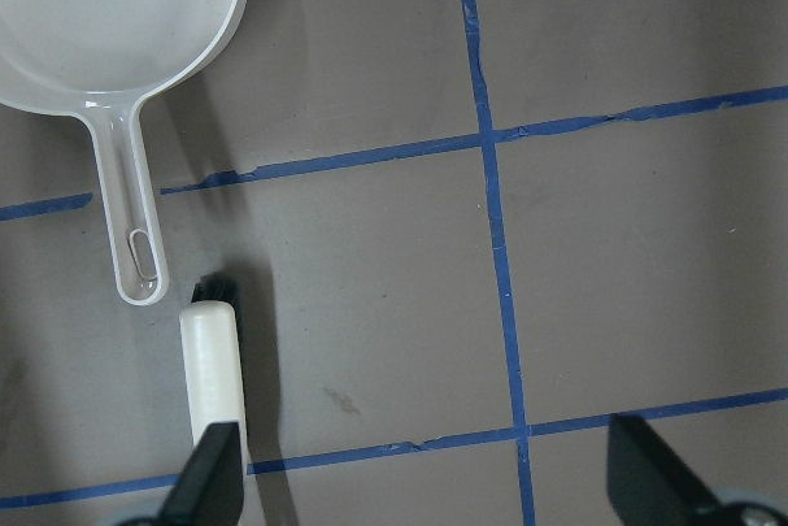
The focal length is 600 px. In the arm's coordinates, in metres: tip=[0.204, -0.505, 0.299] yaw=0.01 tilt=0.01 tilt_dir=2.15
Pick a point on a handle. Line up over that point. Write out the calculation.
Handle: at (140, 266)
Spot straight below the gripper: (394, 249)
Error right in the picture ≈ -0.164 m
Error up in the picture ≈ 0.006 m (measured parallel to the ground, though from here the point appears below the landing spot)
Picture right, in the arm's axes = (cos(yaw), sin(yaw)) = (cos(0.01), sin(0.01)) = (1.000, 0.010)
Picture up, in the arm's axes = (-sin(yaw), cos(yaw)) = (-0.010, 1.000)
Move = error right · picture right + error up · picture up = -0.164 · (1.000, 0.010) + 0.006 · (-0.010, 1.000) = (-0.164, 0.004) m
Goal = tip + move = (0.204, -0.505) + (-0.164, 0.004) = (0.040, -0.501) m
Length of the move = √((-0.164)² + 0.004²) = 0.164 m
Lined up to begin with (within 0.02 m)? 0.164 ≥ 0.02, so no
